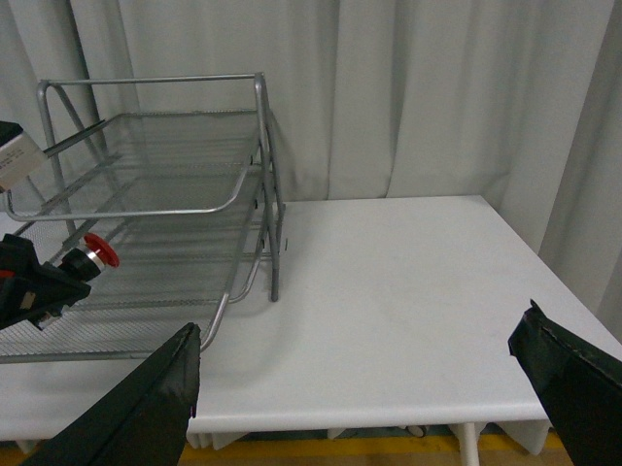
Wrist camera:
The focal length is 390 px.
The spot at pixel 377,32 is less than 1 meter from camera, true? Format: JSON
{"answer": true}

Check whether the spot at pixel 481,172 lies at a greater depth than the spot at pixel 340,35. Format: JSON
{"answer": true}

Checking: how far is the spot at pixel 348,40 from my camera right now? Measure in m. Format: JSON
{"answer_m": 0.595}

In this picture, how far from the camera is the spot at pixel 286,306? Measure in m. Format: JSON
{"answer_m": 0.513}

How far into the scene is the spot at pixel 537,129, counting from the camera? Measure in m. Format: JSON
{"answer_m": 0.662}

